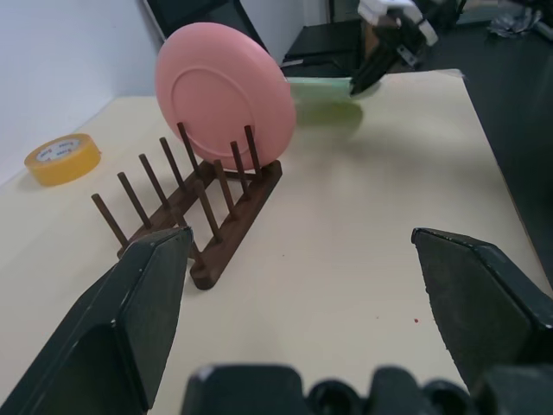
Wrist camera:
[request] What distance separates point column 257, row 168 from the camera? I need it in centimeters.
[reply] 40.3 centimetres.
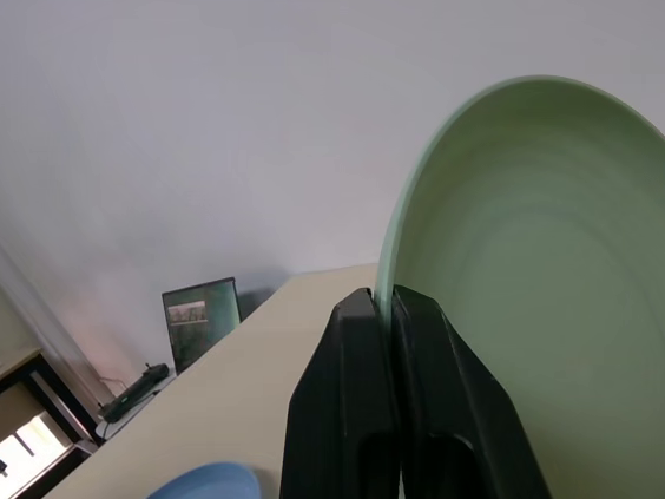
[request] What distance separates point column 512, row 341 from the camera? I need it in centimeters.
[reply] 13.9 centimetres.
